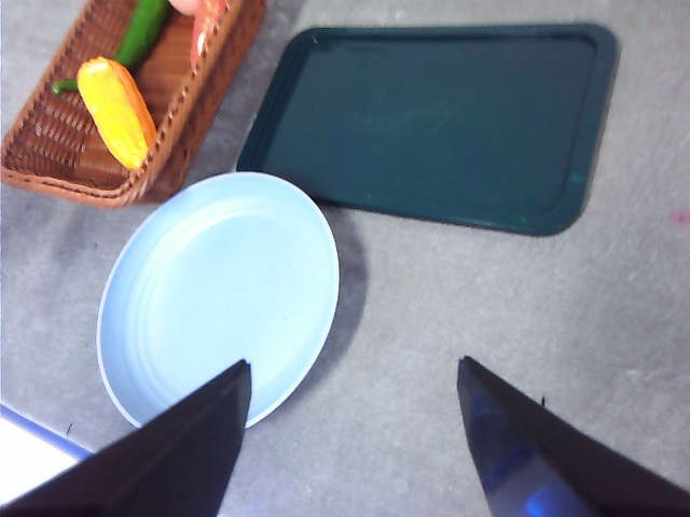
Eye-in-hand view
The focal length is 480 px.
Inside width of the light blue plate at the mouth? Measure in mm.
184
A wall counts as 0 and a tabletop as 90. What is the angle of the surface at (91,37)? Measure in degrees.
19
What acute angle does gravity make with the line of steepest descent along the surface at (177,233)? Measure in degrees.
33
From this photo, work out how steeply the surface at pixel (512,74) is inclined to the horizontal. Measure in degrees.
1
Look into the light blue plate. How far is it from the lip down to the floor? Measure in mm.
27
